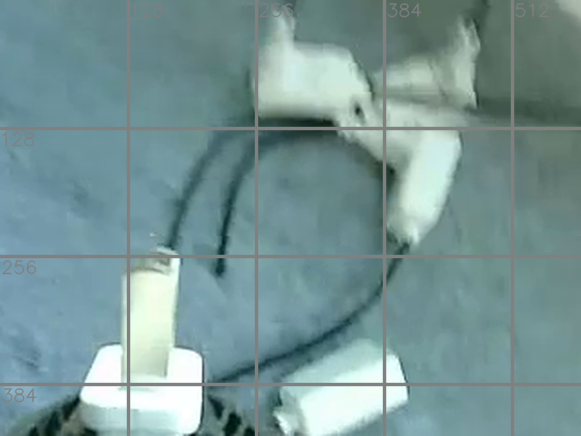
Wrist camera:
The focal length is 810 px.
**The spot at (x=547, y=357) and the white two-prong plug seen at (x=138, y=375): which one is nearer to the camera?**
the white two-prong plug seen at (x=138, y=375)

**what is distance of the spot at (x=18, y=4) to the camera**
0.422 meters

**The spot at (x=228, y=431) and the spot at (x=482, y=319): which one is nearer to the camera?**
the spot at (x=228, y=431)

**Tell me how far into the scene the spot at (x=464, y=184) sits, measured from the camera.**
0.432 meters

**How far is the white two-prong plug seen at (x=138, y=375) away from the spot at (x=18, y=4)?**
0.360 meters

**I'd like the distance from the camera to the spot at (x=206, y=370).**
0.360 meters

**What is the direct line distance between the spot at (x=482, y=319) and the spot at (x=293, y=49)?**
0.159 meters

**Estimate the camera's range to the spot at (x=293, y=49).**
0.403 meters

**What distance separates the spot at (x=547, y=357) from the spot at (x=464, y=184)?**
0.095 meters

